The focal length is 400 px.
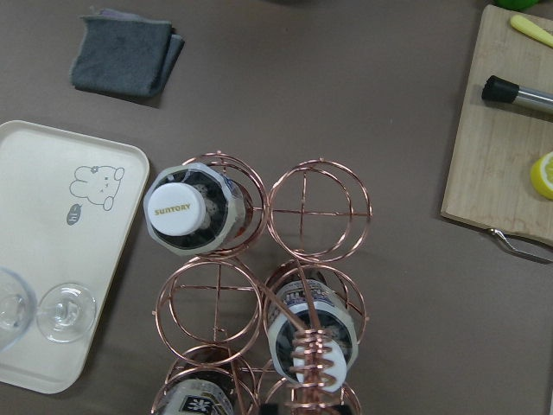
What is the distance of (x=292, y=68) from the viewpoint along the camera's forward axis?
57.0 cm

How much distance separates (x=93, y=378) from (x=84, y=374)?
1.2 cm

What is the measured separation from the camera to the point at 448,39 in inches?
22.95

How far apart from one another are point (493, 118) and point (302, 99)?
0.255 meters

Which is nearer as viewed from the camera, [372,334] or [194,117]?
[372,334]

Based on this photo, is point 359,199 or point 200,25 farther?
point 200,25

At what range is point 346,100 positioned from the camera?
1.828 ft

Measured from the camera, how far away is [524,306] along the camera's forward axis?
1.588ft

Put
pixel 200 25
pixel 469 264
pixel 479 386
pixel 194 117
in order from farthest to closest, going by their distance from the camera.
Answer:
1. pixel 200 25
2. pixel 194 117
3. pixel 469 264
4. pixel 479 386

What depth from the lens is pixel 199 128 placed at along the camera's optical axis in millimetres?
546

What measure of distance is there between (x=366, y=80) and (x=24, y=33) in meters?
0.502

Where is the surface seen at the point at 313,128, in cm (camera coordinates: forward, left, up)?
(54.6, -4.9, 11.1)

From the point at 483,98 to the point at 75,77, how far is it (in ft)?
1.819

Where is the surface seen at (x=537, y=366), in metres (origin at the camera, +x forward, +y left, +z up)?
(0.466, -0.304, -0.182)

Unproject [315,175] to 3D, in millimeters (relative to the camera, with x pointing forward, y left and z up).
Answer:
(528, -51, 45)

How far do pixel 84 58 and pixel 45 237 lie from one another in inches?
10.01

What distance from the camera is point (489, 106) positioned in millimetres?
537

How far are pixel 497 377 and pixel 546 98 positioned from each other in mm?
353

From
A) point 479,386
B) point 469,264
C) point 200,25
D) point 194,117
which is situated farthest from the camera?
point 200,25

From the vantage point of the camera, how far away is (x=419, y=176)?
1.730 feet

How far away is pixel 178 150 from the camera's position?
537 millimetres

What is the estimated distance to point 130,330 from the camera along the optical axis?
0.477m

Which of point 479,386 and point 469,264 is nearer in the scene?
point 479,386
